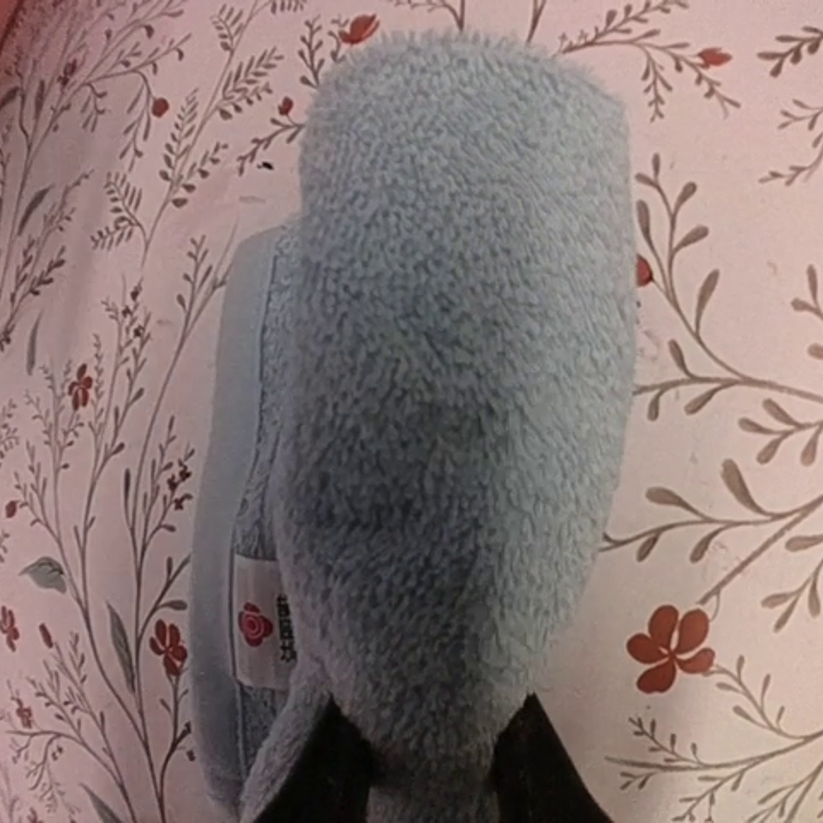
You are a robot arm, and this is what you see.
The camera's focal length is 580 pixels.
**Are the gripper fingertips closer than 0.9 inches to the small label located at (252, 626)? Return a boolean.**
False

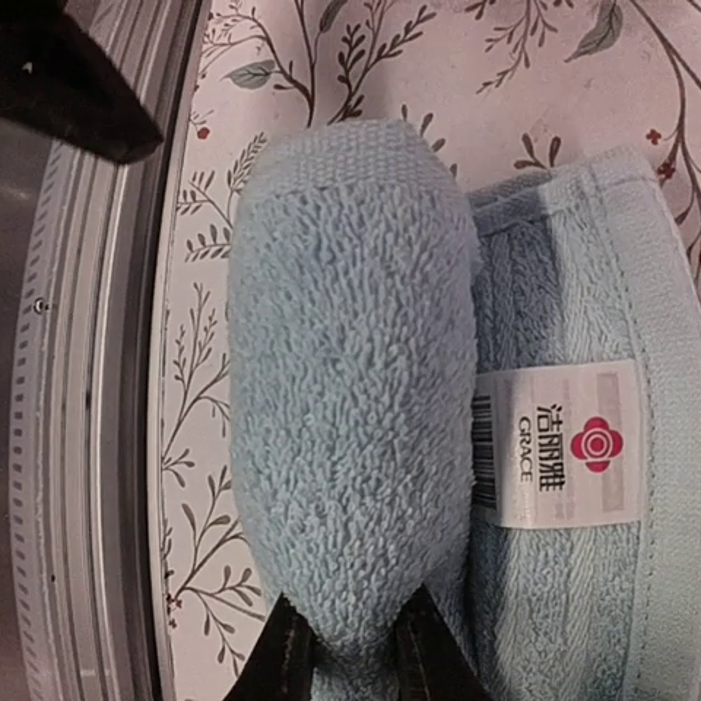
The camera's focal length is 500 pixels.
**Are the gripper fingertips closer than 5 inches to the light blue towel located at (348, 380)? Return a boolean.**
True

